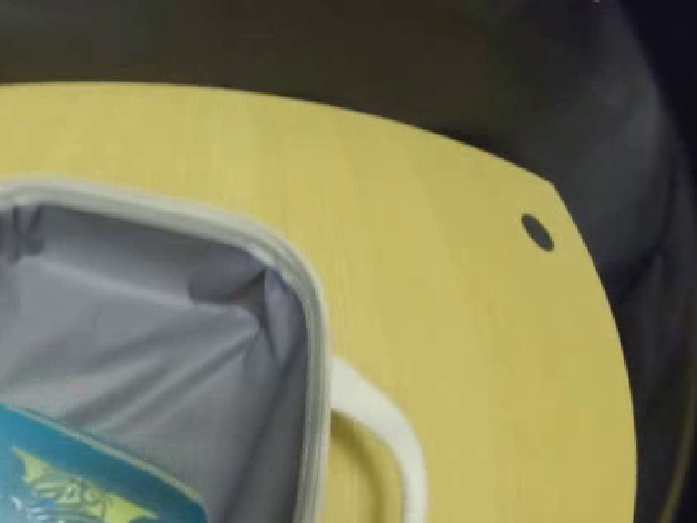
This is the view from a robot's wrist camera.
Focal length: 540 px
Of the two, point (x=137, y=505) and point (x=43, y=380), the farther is point (x=43, y=380).
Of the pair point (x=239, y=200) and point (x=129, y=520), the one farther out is point (x=239, y=200).
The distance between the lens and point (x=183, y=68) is 0.602 metres.
